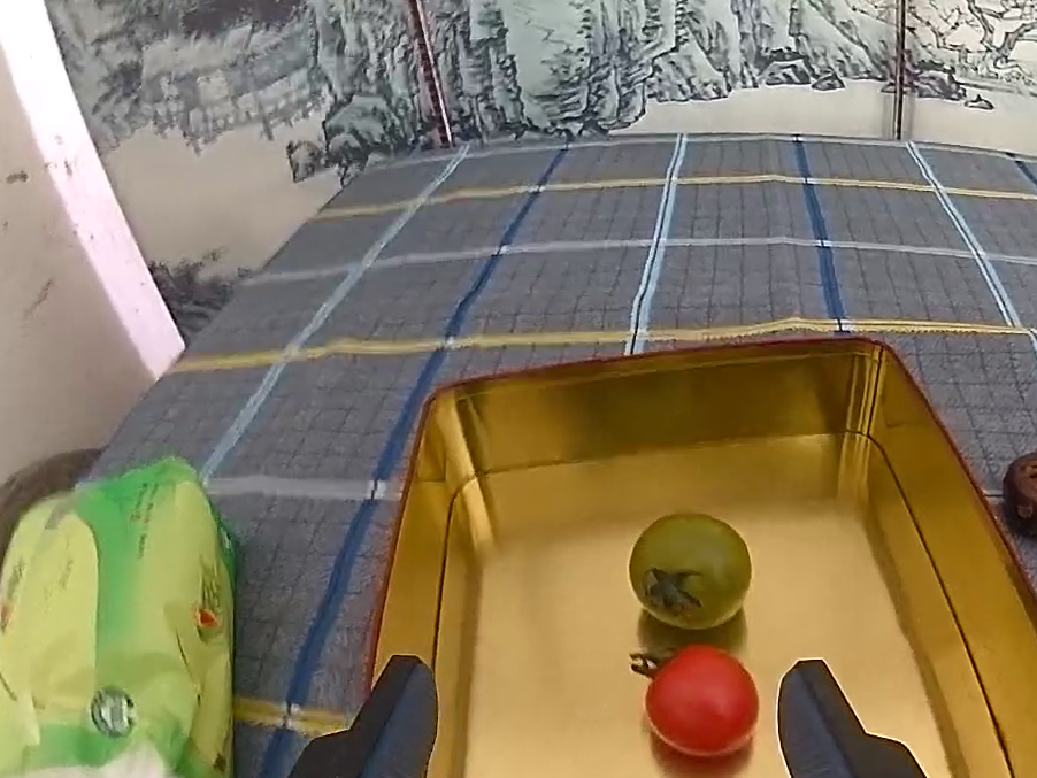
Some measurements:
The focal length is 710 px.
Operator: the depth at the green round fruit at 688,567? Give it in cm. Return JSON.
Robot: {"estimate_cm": 20.9}
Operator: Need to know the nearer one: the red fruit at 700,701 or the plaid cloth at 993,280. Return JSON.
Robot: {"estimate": "red fruit"}
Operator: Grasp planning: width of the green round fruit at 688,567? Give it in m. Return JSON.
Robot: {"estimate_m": 0.038}
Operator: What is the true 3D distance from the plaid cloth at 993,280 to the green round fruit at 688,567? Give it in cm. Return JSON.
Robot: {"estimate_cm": 30.0}
